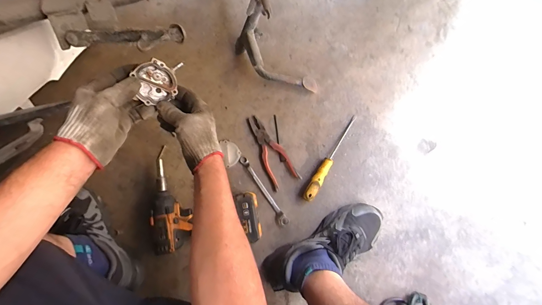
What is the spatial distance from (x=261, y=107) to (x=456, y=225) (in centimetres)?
58.1

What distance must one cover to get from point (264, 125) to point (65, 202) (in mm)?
444

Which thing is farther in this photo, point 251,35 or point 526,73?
point 526,73

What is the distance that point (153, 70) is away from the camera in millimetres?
399

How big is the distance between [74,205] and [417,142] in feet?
2.80

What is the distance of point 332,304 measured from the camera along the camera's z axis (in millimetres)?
383

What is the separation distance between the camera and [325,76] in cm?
70.0

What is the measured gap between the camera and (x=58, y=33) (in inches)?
19.61

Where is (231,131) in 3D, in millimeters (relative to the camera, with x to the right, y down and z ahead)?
(-104, -55, 683)

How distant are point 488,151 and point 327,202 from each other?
0.47 m

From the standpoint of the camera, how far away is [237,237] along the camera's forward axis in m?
0.35

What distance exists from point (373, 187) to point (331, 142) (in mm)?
156

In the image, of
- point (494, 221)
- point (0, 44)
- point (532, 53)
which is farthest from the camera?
point (532, 53)

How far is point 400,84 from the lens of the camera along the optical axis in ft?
2.29

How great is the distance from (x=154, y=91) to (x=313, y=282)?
420 millimetres

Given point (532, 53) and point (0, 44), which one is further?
point (532, 53)

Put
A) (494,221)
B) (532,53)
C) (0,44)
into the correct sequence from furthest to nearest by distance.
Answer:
(532,53) > (494,221) > (0,44)

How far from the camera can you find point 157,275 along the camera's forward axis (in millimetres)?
626

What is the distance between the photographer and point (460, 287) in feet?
2.13

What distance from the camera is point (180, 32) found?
511 millimetres

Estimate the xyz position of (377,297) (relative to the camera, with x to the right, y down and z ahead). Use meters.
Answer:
(0.257, 0.350, 0.628)

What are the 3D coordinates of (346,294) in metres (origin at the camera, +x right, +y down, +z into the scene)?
(0.115, 0.219, 0.400)
